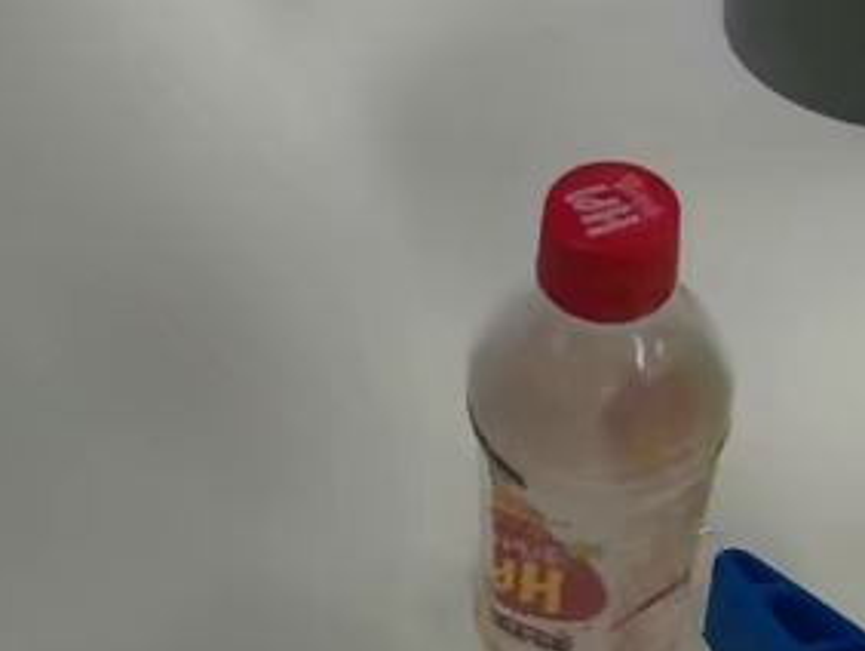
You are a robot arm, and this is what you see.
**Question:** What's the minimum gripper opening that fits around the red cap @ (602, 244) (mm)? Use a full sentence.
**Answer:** The red cap @ (602, 244) is approximately 29 mm in width.

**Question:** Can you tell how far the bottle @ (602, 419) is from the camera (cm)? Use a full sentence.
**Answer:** The camera is separated from the bottle @ (602, 419) by 29 cm.

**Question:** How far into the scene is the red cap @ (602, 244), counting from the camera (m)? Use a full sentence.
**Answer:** From where the picture was taken, the red cap @ (602, 244) is about 0.26 m away.

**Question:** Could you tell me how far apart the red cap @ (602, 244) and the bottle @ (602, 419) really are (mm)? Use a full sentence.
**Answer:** Measured point to point, the red cap @ (602, 244) and the bottle @ (602, 419) are 49 mm apart.

